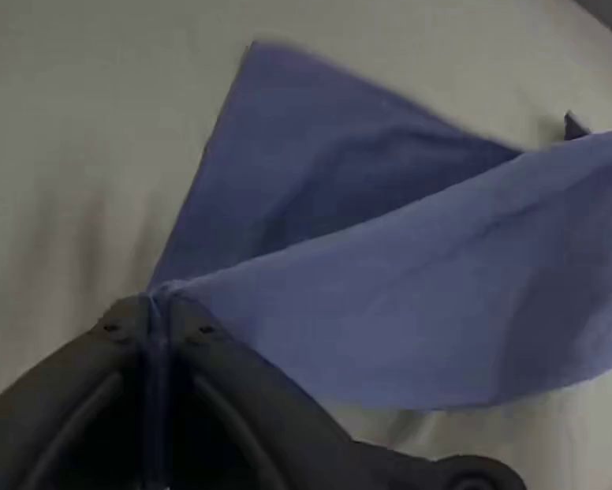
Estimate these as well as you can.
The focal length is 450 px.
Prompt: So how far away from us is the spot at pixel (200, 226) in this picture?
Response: approx. 0.304 m

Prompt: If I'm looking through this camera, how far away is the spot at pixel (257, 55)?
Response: approx. 0.411 m

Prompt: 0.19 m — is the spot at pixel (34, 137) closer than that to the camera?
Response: no

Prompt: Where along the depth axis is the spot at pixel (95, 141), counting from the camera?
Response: approx. 0.301 m

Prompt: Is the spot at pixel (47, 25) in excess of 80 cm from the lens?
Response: no

